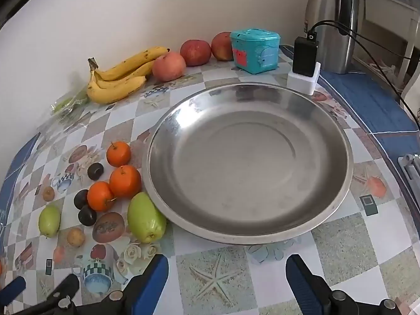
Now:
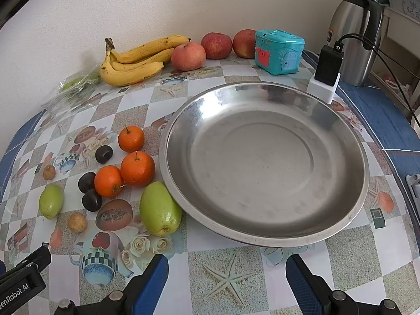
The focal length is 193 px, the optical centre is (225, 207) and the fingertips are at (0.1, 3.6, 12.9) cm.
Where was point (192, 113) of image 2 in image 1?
[172, 123]
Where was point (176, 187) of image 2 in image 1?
[158, 196]
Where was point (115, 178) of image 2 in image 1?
[106, 193]
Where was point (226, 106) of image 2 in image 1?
[205, 111]
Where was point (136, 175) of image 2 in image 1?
[123, 188]
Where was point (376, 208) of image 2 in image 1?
[366, 194]
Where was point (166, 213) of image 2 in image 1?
[150, 220]
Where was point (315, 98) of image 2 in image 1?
[292, 91]
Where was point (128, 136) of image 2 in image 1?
[115, 152]
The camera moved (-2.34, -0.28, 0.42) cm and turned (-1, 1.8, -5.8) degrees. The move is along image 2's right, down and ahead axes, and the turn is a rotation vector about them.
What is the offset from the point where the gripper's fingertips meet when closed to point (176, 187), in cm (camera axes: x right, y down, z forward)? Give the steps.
Same point in image 1: (158, 196)
Lens distortion: too large to triangulate
Depth: about 16.5 cm
Right of the camera = (x - centre x) * depth / focal length = (176 - 225) * 16.5 / 193 = -4.2 cm
Down from the camera = (y - centre y) * depth / focal length = (187 - 207) * 16.5 / 193 = -1.7 cm
Offset = (right, down, depth) - fingertips = (-4.2, -1.7, 16.5) - (0.1, 3.6, 12.9) = (-4.3, -5.3, 3.6) cm
Between the fingers? no
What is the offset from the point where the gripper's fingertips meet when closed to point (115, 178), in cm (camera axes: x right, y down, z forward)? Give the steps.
Same point in image 1: (106, 193)
Lens distortion: too large to triangulate
Depth: about 18.3 cm
Right of the camera: about -11.9 cm
Down from the camera: about -3.1 cm
Offset = (right, down, depth) - fingertips = (-11.9, -3.1, 18.3) - (0.1, 3.6, 12.9) = (-12.0, -6.7, 5.4) cm
Between the fingers? no
